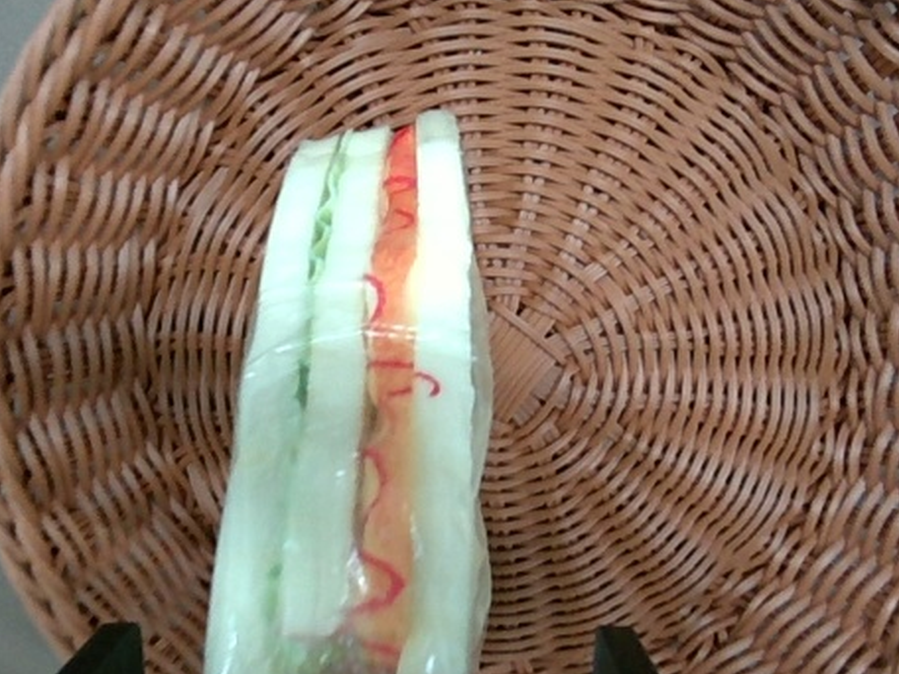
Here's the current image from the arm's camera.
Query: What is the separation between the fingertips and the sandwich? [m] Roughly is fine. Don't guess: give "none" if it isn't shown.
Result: Something like 0.04 m.
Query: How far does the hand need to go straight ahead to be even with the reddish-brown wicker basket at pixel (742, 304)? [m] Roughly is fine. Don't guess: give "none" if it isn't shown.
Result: 0.08 m more.
